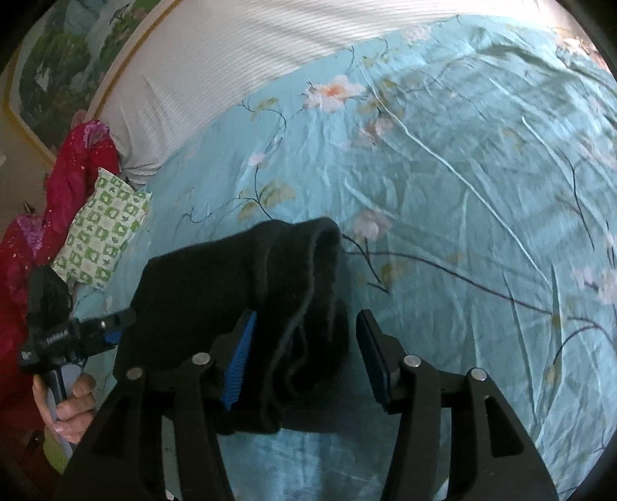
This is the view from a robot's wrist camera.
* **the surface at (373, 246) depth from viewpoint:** 0.161 m.
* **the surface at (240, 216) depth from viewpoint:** 0.280 m.
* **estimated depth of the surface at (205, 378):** 0.069 m.
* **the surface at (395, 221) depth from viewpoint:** 0.159 m.
